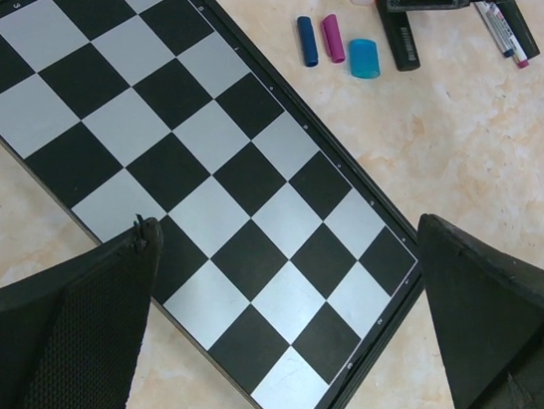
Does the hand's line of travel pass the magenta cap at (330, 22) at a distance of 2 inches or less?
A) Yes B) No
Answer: B
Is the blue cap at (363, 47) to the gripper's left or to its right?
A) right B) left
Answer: A
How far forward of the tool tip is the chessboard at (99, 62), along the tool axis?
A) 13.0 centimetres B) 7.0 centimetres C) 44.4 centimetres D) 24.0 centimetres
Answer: A
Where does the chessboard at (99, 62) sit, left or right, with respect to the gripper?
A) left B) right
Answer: A
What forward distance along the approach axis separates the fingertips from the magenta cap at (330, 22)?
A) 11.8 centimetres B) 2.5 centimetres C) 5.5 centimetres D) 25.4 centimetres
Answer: D
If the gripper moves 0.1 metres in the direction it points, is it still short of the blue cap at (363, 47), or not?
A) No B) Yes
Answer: B
